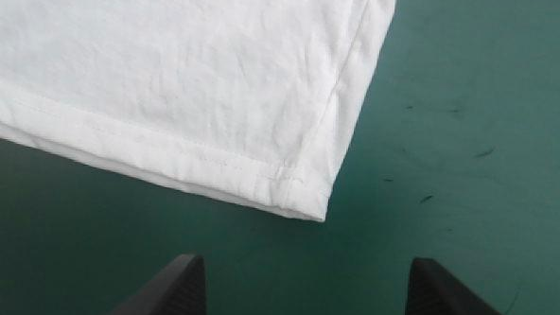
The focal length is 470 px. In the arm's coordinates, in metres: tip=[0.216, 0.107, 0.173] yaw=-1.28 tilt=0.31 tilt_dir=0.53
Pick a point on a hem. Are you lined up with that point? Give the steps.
Hem: at (306, 210)
Spot straight below the gripper: (319, 226)
Error right in the image ≈ -0.006 m
Error up in the image ≈ 0.009 m
Image right, in the arm's axes = (cos(yaw), sin(yaw)) = (cos(-1.28), sin(-1.28)) = (0.287, -0.958)
Image up, in the arm's axes = (-sin(yaw), cos(yaw)) = (0.958, 0.287)
Move = error right × image right + error up × image up = -0.006 × (0.287, -0.958) + 0.009 × (0.958, 0.287) = (0.007, 0.008) m
Goal = tip + move = (0.216, 0.107) + (0.007, 0.008) = (0.223, 0.115) m
Length of the move = √(0.007² + 0.008²) = 0.011 m
Lined up (within 0.02 m)? 0.011 < 0.02, so yes
